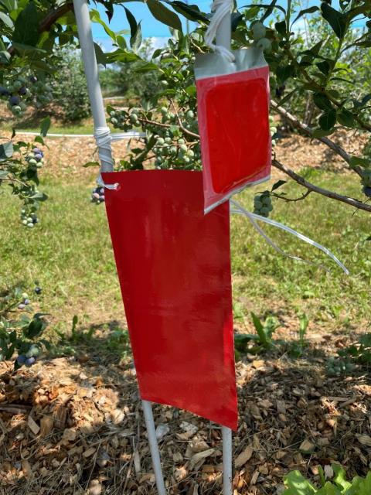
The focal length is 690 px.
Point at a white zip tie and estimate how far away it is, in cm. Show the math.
Location: (287, 229)
Endpoints: (229, 201), (348, 272)
Span in pixels = sqrt((348 - 229)**2 + (272 - 201)**2) = 139 px
True span ~ 15.3 cm
Distance = focal length * true span / span in pixels = 690 * 15.3 / 139 = 75.9 cm
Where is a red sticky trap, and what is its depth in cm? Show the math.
Location: (176, 288)
Endpoints: (151, 170), (204, 416)
Span in pixels = sqrt((204 - 151)**2 + (416 - 170)**2) = 252 px
True span ~ 29.6 cm
Distance = focal length * true span / span in pixels = 690 * 29.6 / 252 = 81.0 cm
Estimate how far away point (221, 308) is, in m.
0.795
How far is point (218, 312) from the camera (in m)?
0.798
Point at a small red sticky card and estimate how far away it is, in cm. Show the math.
Location: (233, 131)
Endpoints: (224, 200), (239, 50)
Span in pixels = sqrt((239 - 224)**2 + (200 - 50)**2) = 151 px
True span ~ 15.4 cm
Distance = focal length * true span / span in pixels = 690 * 15.4 / 151 = 70.4 cm
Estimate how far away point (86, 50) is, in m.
0.754
